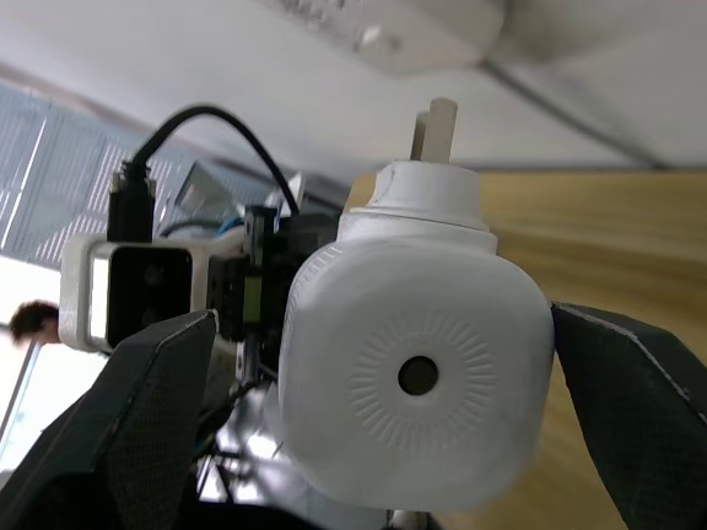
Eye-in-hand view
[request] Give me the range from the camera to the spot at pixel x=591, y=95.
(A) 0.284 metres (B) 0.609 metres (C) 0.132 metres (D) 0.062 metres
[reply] (A)
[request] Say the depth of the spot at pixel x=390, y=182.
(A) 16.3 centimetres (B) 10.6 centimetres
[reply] (B)
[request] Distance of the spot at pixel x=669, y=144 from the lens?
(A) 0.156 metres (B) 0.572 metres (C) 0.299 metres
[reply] (C)
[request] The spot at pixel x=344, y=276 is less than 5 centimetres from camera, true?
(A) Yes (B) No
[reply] (B)
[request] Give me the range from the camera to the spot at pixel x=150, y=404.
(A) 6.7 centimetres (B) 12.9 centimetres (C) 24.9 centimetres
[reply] (A)
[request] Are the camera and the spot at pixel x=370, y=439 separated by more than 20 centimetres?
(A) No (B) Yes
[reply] (A)
